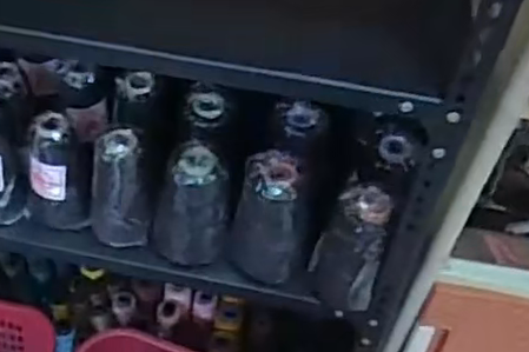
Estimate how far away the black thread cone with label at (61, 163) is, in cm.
101.8
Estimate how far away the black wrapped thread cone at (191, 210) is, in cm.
97.1
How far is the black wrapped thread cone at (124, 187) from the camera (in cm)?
100.1
